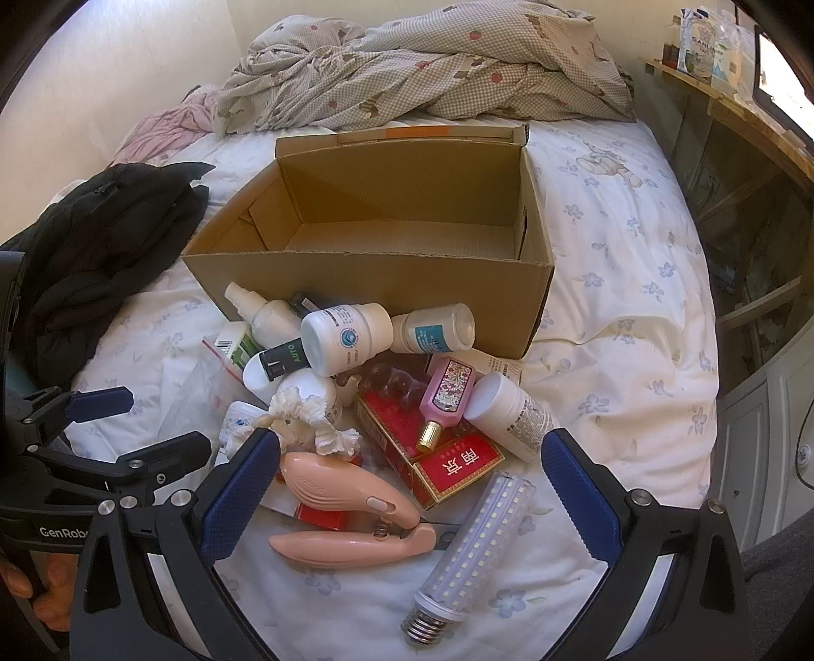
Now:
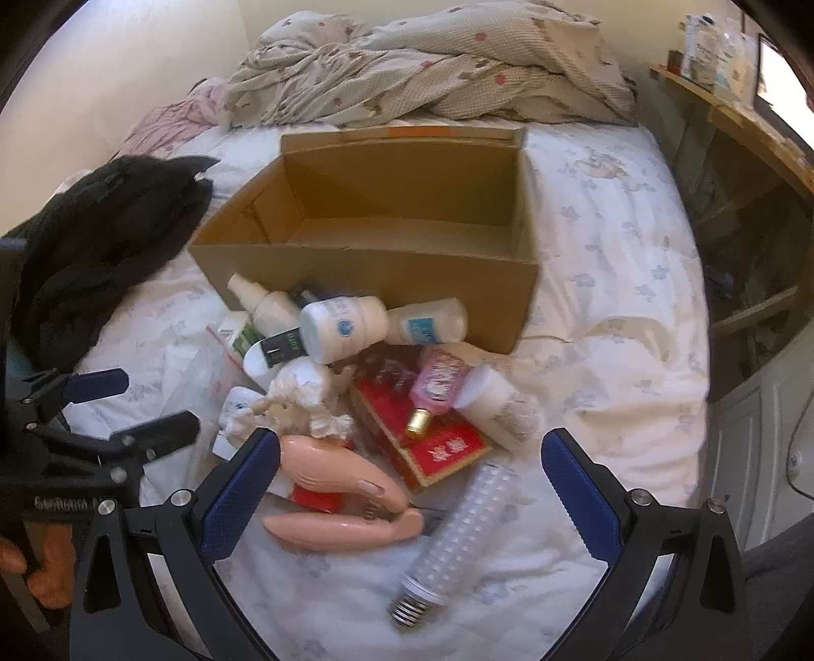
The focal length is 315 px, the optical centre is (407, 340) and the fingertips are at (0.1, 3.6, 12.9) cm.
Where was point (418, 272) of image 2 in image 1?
[423, 277]
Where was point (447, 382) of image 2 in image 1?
[457, 391]
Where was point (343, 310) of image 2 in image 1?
[347, 320]
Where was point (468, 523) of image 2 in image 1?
[483, 537]
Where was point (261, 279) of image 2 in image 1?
[258, 288]
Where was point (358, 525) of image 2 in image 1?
[368, 542]
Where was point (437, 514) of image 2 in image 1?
[450, 528]
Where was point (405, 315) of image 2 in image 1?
[411, 322]
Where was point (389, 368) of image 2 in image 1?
[396, 378]
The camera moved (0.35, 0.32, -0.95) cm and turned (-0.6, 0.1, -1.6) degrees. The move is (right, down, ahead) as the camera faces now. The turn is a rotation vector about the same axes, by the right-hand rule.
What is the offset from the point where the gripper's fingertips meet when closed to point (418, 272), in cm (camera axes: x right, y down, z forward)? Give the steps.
In image 1: (423, 277)
Lens distortion: small
Corrected for the turn = (423, 277) rotated by (0.6, -0.1, 1.6) degrees = (424, 274)
Parallax in x = 424 - 418 = 6 px, too small to triangulate
Depth by eye ≈ 17.7 cm
Right of the camera = (x - centre x) × depth / focal length = (418 - 407) × 17.7 / 315 = 0.6 cm
Down from the camera = (y - centre y) × depth / focal length = (272 - 340) × 17.7 / 315 = -3.8 cm
From the fingertips = (right, down, depth) - fingertips = (0.6, -3.8, 17.7) - (0.1, 3.6, 12.9) = (0.5, -7.4, 4.8) cm
Between the fingers? no
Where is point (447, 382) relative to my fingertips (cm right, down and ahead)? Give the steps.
In image 1: (457, 391)
Lens distortion: small
Corrected for the turn = (457, 391) rotated by (0.6, -0.1, 1.6) degrees = (455, 389)
Parallax in x = 455 - 447 = 8 px, too small to triangulate
Depth by eye ≈ 18.1 cm
Right of the camera = (x - centre x) × depth / focal length = (447 - 407) × 18.1 / 315 = 2.3 cm
Down from the camera = (y - centre y) × depth / focal length = (382 - 340) × 18.1 / 315 = 2.4 cm
From the fingertips = (right, down, depth) - fingertips = (2.3, 2.4, 18.1) - (0.1, 3.6, 12.9) = (2.2, -1.2, 5.2) cm
Between the fingers? no
